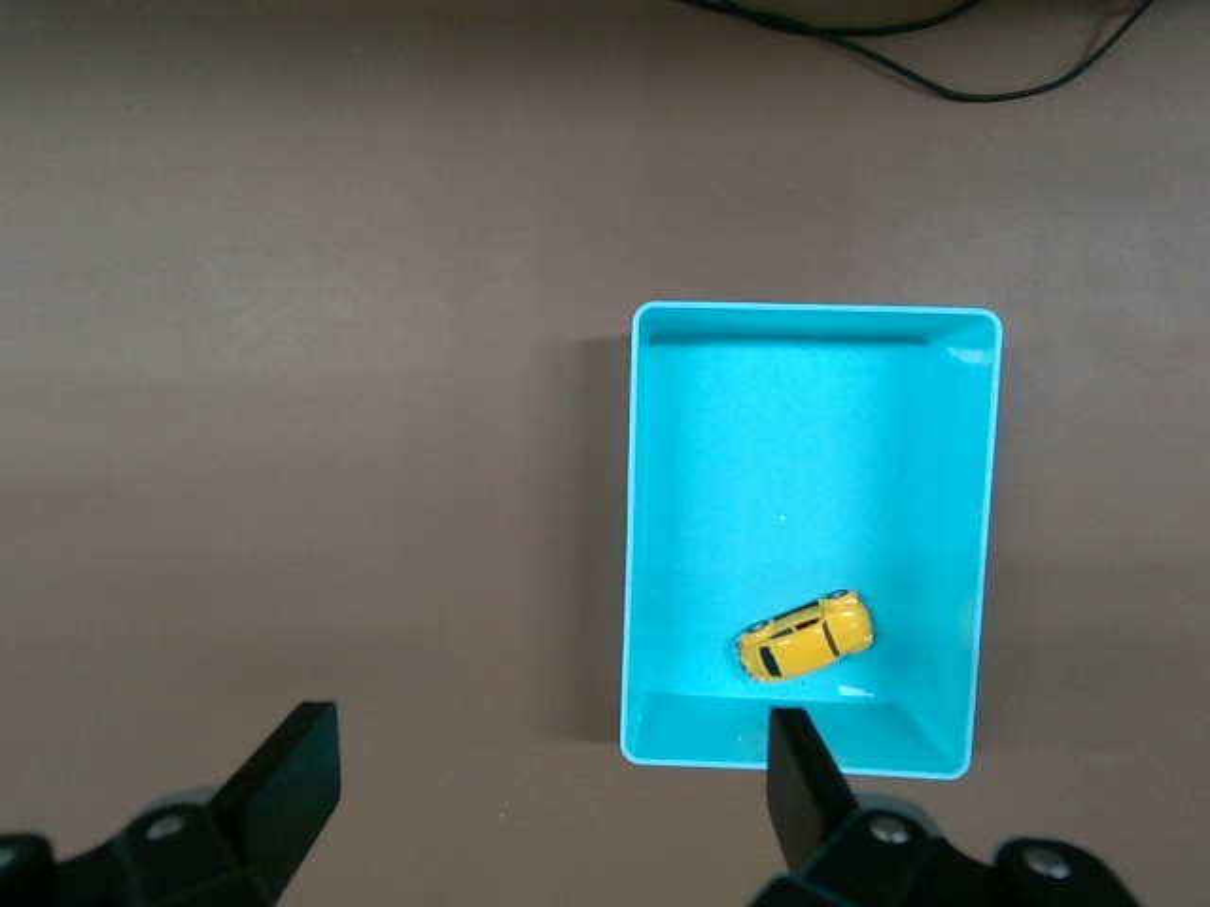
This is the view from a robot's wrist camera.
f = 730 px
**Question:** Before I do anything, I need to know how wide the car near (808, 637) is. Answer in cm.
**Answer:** 4.8

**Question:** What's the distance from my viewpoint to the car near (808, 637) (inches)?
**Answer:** 22.2

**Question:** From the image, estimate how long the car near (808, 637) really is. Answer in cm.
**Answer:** 10.6

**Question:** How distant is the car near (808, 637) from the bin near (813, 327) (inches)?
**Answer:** 9.3

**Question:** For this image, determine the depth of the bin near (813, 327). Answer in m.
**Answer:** 0.549

